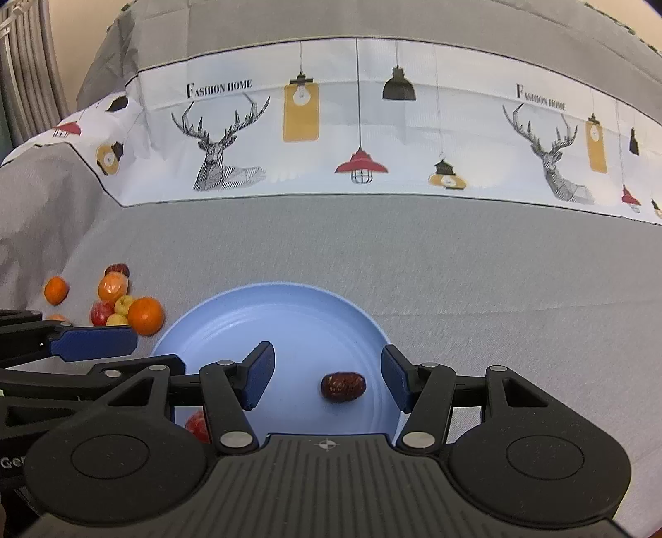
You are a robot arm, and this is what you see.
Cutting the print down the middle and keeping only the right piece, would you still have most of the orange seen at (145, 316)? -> No
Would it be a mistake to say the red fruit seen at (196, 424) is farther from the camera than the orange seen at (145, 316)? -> Yes
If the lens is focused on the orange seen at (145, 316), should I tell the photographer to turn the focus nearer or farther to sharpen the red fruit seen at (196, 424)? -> Nearer
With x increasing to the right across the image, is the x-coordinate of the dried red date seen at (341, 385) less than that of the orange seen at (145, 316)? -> No
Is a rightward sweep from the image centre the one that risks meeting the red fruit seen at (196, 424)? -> No
